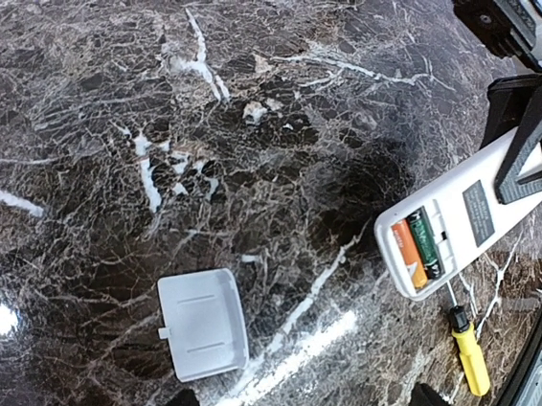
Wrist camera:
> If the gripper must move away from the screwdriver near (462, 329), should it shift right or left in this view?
Left
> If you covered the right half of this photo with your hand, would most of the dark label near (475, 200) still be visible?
No
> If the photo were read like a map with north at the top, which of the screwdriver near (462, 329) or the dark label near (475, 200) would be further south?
The screwdriver
